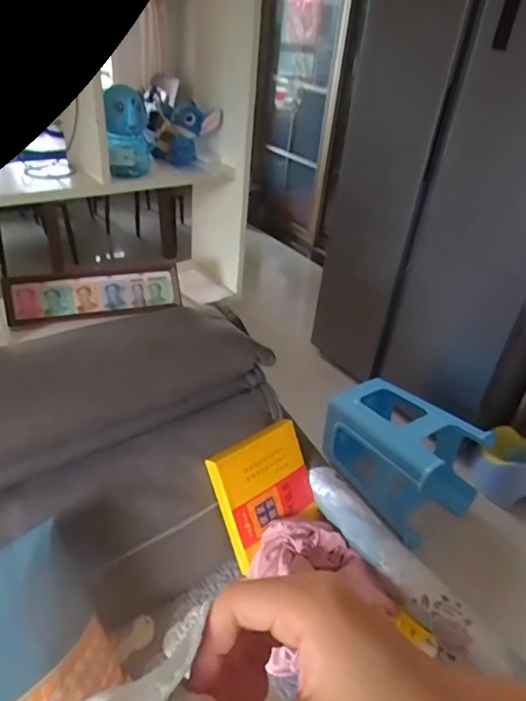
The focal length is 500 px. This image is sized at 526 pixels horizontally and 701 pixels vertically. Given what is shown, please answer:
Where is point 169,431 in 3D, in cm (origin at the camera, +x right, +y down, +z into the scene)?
(-19.5, 16.8, 103.9)

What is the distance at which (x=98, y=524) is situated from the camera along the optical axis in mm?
942

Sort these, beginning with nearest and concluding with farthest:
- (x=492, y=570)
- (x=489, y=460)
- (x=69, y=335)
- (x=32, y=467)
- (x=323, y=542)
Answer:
(x=32, y=467), (x=69, y=335), (x=323, y=542), (x=492, y=570), (x=489, y=460)

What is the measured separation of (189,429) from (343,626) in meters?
0.876

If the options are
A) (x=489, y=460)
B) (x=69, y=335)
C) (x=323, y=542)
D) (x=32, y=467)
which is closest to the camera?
(x=32, y=467)

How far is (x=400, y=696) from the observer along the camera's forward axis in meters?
0.210

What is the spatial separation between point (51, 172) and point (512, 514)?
6.864ft

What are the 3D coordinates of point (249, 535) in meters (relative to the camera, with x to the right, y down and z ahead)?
(-0.029, 0.386, 1.047)

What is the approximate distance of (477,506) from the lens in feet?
6.854

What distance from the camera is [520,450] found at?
216.3 centimetres

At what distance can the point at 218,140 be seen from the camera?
1.264m

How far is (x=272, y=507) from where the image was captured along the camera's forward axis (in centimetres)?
108.9

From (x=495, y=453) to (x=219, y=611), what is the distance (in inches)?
85.25

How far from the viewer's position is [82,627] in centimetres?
83.7

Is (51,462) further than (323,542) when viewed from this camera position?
No

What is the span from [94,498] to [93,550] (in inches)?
4.04

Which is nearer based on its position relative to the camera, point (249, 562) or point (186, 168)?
point (249, 562)

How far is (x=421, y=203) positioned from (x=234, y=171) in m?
1.253

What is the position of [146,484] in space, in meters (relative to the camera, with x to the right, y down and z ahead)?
(-0.226, 0.262, 0.976)

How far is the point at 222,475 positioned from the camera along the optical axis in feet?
3.374

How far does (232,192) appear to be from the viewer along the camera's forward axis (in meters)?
1.308

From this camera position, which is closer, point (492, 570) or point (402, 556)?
point (402, 556)

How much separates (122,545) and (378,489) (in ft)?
4.216
